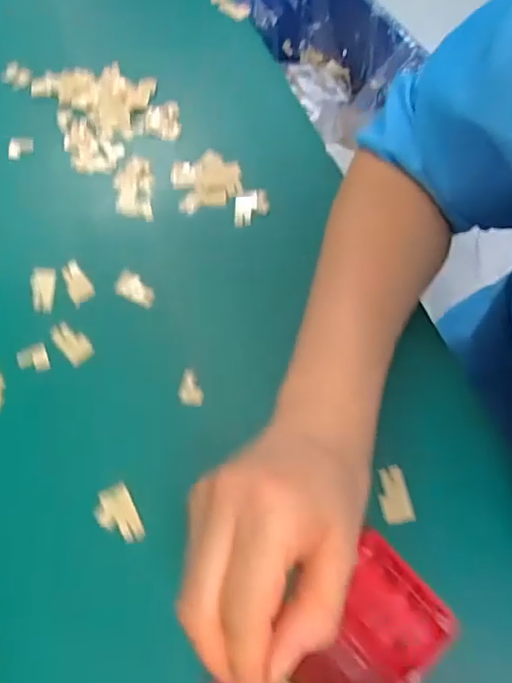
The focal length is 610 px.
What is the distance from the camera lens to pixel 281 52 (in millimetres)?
796

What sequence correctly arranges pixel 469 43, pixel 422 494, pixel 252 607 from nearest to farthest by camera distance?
pixel 252 607 < pixel 469 43 < pixel 422 494

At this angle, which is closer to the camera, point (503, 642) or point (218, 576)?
point (218, 576)

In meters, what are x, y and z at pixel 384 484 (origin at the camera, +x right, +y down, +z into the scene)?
(0.073, 0.079, 0.361)

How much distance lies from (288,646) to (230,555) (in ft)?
0.122

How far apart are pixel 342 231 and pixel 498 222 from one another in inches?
4.07

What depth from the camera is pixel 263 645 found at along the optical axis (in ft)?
0.768

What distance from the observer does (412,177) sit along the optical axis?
0.353 metres

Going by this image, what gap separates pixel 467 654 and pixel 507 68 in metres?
0.308

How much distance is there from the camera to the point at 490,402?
0.422 metres

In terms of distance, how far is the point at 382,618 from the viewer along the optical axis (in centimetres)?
33.6

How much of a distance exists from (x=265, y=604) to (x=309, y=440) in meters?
0.066

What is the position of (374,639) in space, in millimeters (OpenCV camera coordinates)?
(59, 147, 331)

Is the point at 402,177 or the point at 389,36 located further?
the point at 389,36

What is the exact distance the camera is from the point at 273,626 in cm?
23.6

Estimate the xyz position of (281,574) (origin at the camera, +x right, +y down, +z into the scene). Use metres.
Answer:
(0.009, 0.083, 0.235)

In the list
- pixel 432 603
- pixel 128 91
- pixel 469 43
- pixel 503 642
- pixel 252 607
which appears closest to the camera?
pixel 252 607

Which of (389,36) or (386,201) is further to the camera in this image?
(389,36)

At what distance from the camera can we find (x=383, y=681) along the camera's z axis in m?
0.321

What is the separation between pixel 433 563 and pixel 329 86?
61.5 cm

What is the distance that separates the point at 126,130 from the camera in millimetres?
461

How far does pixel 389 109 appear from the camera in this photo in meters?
0.361

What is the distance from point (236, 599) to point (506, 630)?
0.681 feet
